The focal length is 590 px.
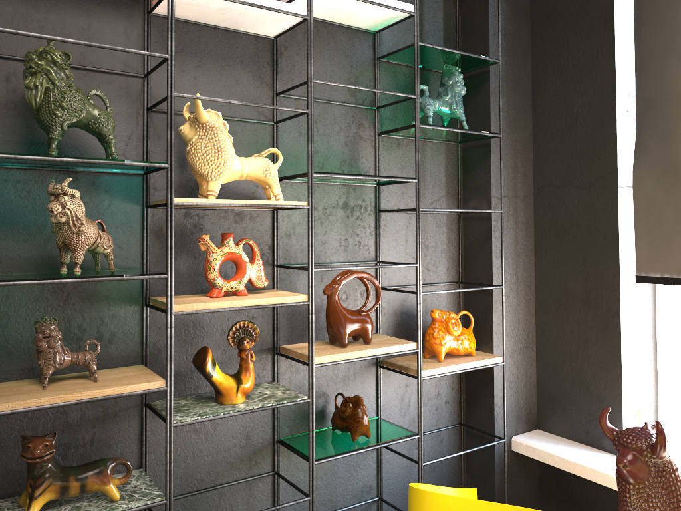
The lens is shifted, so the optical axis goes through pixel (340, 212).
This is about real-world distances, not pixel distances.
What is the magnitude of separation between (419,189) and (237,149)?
733 millimetres

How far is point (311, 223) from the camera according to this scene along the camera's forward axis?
6.80 ft

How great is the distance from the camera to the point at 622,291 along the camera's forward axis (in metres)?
2.51

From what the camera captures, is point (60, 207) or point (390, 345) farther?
point (390, 345)

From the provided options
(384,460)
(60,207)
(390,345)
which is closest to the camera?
(60,207)

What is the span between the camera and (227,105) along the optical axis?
2197 mm

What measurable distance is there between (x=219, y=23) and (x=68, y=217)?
92 cm

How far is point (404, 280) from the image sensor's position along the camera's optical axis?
2.65 metres

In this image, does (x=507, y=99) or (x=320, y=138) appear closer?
(x=320, y=138)

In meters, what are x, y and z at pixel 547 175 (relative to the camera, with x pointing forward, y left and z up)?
(2.81, -0.99, 0.18)

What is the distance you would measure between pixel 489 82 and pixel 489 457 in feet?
5.67

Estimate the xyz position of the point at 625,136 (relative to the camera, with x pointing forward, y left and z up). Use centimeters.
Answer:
(255, -124, 33)

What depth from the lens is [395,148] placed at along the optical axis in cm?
264

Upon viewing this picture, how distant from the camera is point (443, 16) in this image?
9.28 ft

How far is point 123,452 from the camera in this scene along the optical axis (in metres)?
1.96

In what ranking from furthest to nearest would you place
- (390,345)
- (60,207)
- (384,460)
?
(384,460) > (390,345) > (60,207)

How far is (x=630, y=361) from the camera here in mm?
2527

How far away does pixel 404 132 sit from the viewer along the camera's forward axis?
254cm

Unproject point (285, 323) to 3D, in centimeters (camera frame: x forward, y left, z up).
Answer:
(230, 21, -43)

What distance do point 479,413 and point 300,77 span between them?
5.70 feet

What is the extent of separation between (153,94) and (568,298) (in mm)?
1991

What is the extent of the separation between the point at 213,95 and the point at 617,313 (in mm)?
1890

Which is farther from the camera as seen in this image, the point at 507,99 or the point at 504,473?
the point at 507,99
